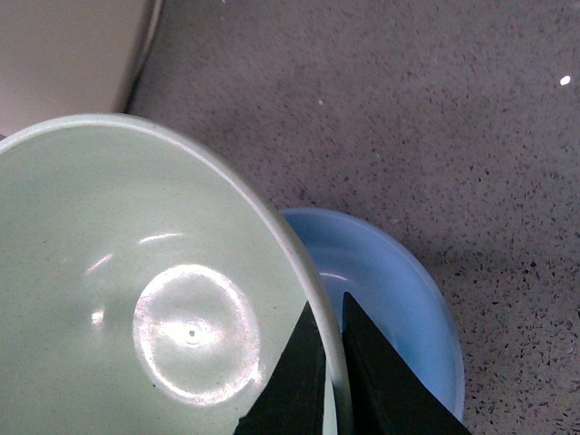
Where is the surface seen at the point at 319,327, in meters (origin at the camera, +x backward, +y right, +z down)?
(-0.078, 0.006, 0.023)

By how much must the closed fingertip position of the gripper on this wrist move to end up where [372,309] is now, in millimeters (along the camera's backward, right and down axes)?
(-67, 30, 18)

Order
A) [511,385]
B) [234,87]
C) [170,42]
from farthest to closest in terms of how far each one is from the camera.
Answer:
[170,42], [234,87], [511,385]

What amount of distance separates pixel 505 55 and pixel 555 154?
69mm

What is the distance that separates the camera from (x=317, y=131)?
23.8cm

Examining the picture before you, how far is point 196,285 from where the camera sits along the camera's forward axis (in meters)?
0.137

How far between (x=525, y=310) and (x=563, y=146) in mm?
90

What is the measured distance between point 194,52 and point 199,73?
25 mm

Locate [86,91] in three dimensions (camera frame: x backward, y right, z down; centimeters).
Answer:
(-25.8, -14.7, -9.4)

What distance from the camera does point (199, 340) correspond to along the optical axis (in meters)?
0.137

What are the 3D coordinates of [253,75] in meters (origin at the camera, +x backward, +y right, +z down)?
(-0.271, -0.028, -0.110)

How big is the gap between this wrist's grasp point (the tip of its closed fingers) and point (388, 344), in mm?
27

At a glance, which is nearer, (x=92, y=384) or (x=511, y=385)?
(x=92, y=384)

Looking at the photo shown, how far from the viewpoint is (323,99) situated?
24.5cm

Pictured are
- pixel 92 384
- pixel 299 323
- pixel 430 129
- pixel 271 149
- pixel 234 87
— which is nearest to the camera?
pixel 299 323

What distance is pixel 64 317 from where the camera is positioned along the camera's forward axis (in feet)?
0.463

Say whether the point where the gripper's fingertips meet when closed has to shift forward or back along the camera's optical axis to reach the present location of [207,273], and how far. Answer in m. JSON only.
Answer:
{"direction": "forward", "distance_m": 0.034}

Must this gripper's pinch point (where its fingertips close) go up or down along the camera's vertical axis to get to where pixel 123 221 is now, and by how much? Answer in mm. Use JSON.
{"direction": "up", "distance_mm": 23}

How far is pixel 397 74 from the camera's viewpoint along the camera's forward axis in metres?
0.233

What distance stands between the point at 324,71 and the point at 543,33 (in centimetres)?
13.1

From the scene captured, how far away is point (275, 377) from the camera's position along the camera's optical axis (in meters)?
0.068

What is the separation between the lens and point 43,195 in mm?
120

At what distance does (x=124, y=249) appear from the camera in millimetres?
140

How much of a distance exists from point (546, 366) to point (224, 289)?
0.501ft

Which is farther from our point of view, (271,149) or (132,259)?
(271,149)

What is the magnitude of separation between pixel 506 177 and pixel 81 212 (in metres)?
0.204

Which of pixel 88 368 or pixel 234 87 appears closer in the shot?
pixel 88 368
